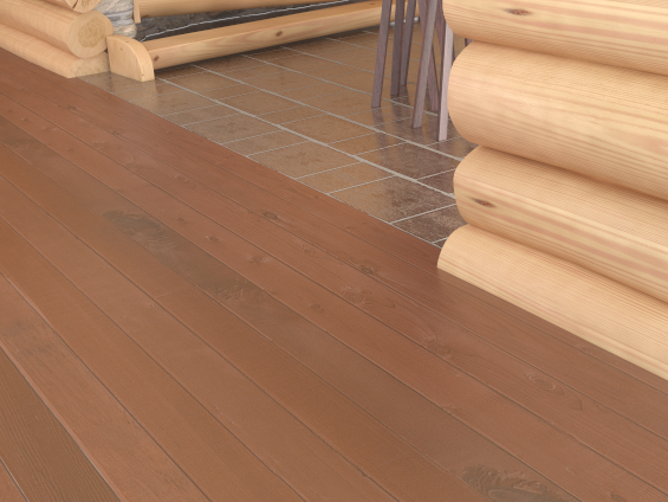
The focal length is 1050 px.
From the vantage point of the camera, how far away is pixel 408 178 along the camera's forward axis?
5.15 metres

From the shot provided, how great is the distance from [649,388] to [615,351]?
231 millimetres

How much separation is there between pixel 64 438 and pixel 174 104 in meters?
3.97

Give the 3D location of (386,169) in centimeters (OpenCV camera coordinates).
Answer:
(26, -41, 530)

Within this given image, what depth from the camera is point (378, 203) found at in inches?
191

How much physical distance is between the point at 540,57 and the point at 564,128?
316mm

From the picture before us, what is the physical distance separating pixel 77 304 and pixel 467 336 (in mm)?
1494

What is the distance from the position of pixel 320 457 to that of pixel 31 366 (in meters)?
1.17

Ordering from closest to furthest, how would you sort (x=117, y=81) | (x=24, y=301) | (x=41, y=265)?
(x=24, y=301) < (x=41, y=265) < (x=117, y=81)

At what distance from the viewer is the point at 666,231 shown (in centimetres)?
324

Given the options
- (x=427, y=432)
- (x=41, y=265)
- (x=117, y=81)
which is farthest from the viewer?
(x=117, y=81)

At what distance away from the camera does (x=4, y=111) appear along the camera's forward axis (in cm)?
688

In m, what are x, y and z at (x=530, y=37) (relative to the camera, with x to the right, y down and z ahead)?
(0.66, -0.72, 3.50)

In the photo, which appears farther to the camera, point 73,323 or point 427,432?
point 73,323

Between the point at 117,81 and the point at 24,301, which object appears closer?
the point at 24,301

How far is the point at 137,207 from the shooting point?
4984 millimetres

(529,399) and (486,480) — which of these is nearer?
(486,480)

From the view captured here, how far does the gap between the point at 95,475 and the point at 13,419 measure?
0.45m

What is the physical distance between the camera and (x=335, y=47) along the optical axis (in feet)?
26.9

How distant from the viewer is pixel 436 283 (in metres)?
3.99

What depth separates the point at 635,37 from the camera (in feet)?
10.2

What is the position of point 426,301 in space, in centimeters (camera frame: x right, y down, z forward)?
(34, 18, 385)

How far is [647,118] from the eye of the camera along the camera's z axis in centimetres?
312
